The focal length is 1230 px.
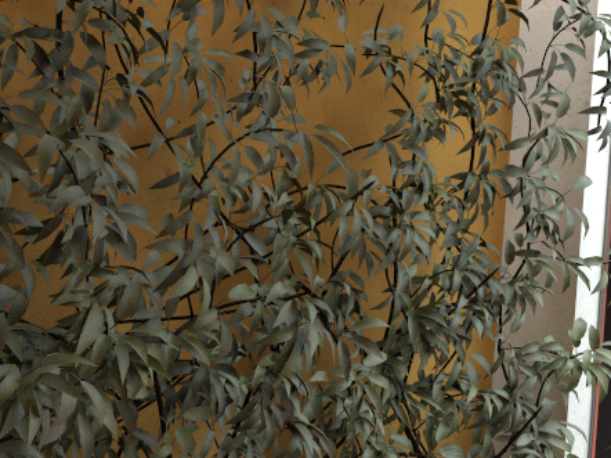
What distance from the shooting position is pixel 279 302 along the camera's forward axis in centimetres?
212

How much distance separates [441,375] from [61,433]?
1.23 m

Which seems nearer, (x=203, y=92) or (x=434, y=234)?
(x=203, y=92)

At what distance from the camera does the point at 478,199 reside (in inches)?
129

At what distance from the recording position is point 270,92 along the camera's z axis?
2040mm

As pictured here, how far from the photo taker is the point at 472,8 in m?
3.25

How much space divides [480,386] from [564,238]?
542 mm

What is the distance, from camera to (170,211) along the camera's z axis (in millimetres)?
2532

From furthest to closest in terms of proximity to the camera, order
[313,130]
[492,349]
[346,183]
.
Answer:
1. [492,349]
2. [313,130]
3. [346,183]

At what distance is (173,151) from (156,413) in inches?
20.8

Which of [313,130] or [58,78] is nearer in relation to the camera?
[58,78]

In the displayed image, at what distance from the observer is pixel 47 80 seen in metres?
2.05

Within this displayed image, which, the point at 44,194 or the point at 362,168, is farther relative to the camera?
the point at 362,168

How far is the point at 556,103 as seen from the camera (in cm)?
298

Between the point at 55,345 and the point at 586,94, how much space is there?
5.94ft

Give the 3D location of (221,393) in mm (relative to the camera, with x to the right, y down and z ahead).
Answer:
(-146, 290, 2169)

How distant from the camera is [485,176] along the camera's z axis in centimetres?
301

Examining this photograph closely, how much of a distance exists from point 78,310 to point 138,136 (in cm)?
42

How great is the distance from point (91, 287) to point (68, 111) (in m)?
0.29

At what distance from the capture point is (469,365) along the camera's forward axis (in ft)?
9.32

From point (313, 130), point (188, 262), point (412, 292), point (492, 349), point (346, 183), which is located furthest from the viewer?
point (492, 349)

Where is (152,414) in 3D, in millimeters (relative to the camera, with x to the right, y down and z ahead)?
(-306, 374, 2497)

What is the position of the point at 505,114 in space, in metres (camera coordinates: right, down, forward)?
(0.55, -0.32, 3.36)
